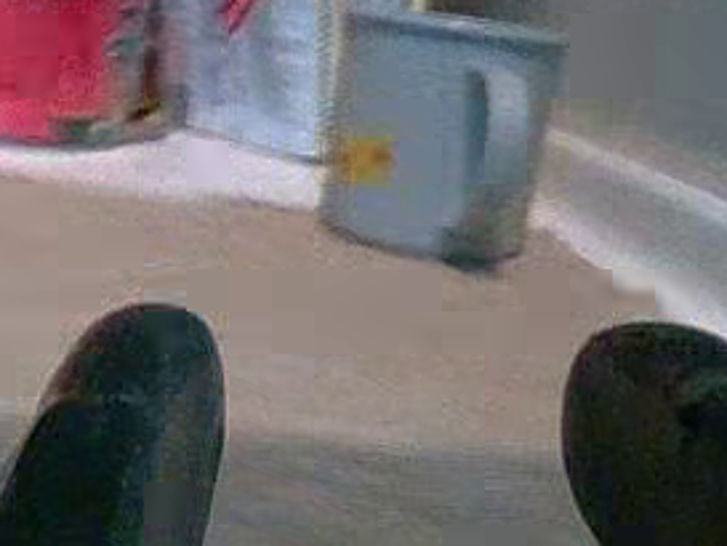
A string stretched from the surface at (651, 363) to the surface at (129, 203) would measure 32.1 cm.
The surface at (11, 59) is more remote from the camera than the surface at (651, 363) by 37.5 cm.
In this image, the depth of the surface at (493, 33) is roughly 34.7 cm.
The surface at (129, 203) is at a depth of 39.1 cm.
